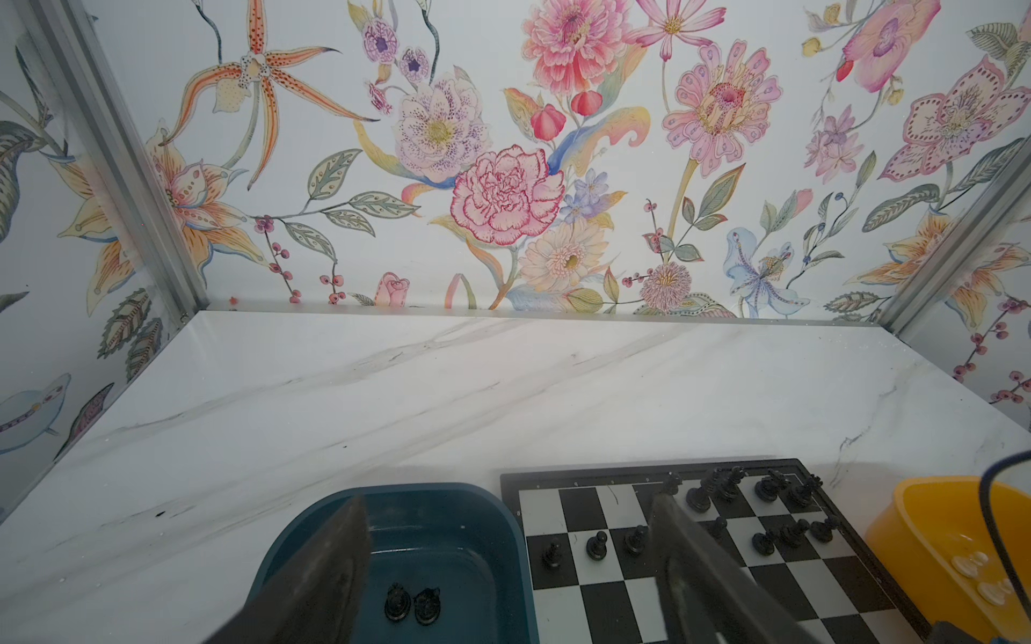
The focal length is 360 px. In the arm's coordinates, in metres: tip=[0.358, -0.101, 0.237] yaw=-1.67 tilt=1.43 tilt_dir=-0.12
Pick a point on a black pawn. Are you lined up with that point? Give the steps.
Black pawn: pixel (596, 544)
Going straight down, the gripper lands: below the picture
Gap right in the picture: about 0.094 m
Gap up in the picture: about 0.088 m
Picture right, in the arm's axes = (cos(yaw), sin(yaw)) = (cos(-1.67), sin(-1.67)) = (-0.099, -0.995)
Picture up, in the arm's axes = (-sin(yaw), cos(yaw)) = (0.995, -0.099)
Move = gap right * picture right + gap up * picture up = 0.094 * (-0.099, -0.995) + 0.088 * (0.995, -0.099) = (0.078, -0.102) m
New position = tip + move = (0.358, -0.101) + (0.078, -0.102) = (0.436, -0.203) m
Length of the move = sqrt(0.078^2 + (-0.102)^2) = 0.128 m
Lined up (within 0.02 m)? 0.128 >= 0.02, so no
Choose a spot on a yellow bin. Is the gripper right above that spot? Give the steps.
Yellow bin: pixel (910, 533)
Going straight down, the gripper lands: below the picture
Gap right in the picture: about 0.339 m
Gap up in the picture: about 0.089 m
Picture right, in the arm's axes = (cos(yaw), sin(yaw)) = (cos(-1.67), sin(-1.67)) = (-0.099, -0.995)
Picture up, in the arm's axes = (-sin(yaw), cos(yaw)) = (0.995, -0.099)
Move = gap right * picture right + gap up * picture up = 0.339 * (-0.099, -0.995) + 0.089 * (0.995, -0.099) = (0.055, -0.346) m
New position = tip + move = (0.358, -0.101) + (0.055, -0.346) = (0.413, -0.447) m
Length of the move = sqrt(0.055^2 + (-0.346)^2) = 0.350 m
Lined up (within 0.02 m)? 0.350 >= 0.02, so no
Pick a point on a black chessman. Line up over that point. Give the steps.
Black chessman: pixel (775, 481)
Going straight down, the gripper lands: below the picture
Gap right in the picture: about 0.279 m
Gap up in the picture: about 0.144 m
Picture right, in the arm's axes = (cos(yaw), sin(yaw)) = (cos(-1.67), sin(-1.67)) = (-0.099, -0.995)
Picture up, in the arm's axes = (-sin(yaw), cos(yaw)) = (0.995, -0.099)
Move = gap right * picture right + gap up * picture up = 0.279 * (-0.099, -0.995) + 0.144 * (0.995, -0.099) = (0.116, -0.292) m
New position = tip + move = (0.358, -0.101) + (0.116, -0.292) = (0.474, -0.393) m
Length of the move = sqrt(0.116^2 + (-0.292)^2) = 0.314 m
Lined up before the move (within 0.02 m)? 0.314 >= 0.02, so no
